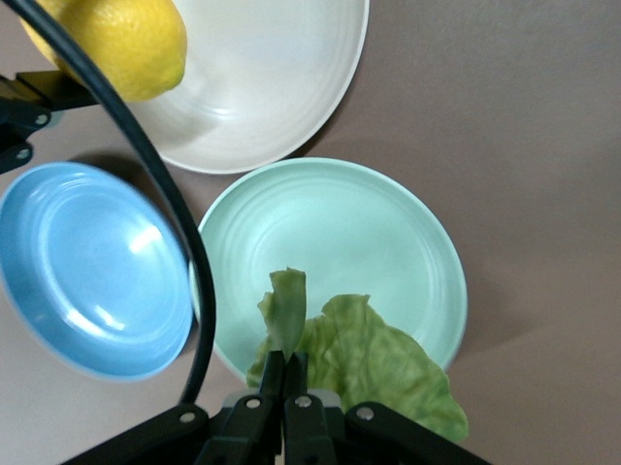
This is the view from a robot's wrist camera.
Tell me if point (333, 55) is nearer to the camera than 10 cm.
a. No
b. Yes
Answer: a
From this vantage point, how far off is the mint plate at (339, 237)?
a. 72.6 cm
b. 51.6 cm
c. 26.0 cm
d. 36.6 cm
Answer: c
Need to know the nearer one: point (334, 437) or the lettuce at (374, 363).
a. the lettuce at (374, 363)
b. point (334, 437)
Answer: b
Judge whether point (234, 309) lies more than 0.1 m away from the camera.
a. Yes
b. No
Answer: a
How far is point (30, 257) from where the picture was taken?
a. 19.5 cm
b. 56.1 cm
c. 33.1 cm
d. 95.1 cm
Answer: c
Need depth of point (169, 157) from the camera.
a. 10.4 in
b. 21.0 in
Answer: a
